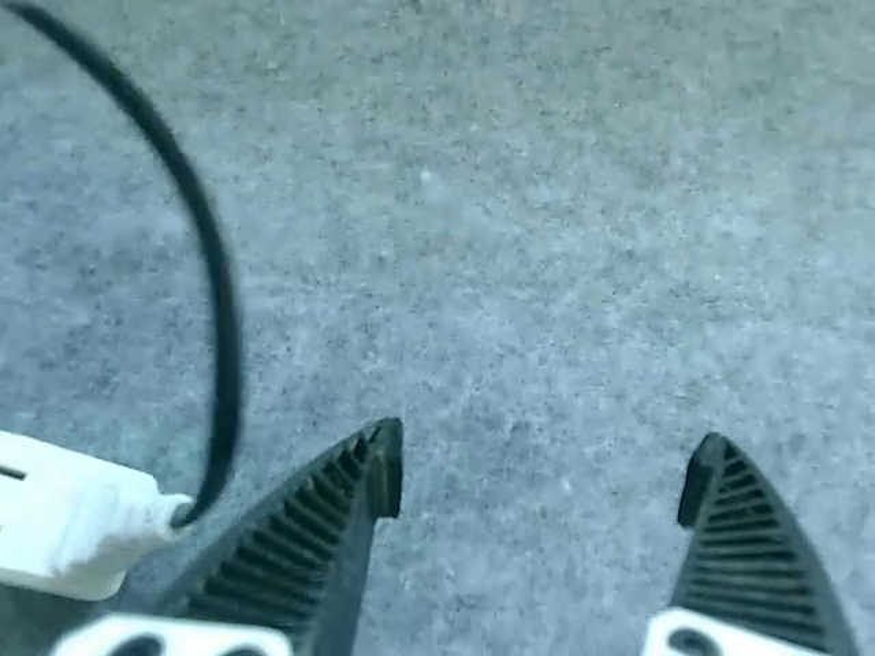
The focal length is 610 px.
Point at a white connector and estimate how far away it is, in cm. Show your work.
Location: (79, 515)
Edge pixels: (62, 595), (96, 459)
Span in pixels = √((96 - 62)² + (595 - 459)²) = 140 px
True span ≈ 3.0 cm
Depth = focal length · true span / span in pixels = 610 · 3.0 / 140 = 13.1 cm
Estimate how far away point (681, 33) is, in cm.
24.6
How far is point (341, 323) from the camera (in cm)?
18.4
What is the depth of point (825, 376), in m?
0.180
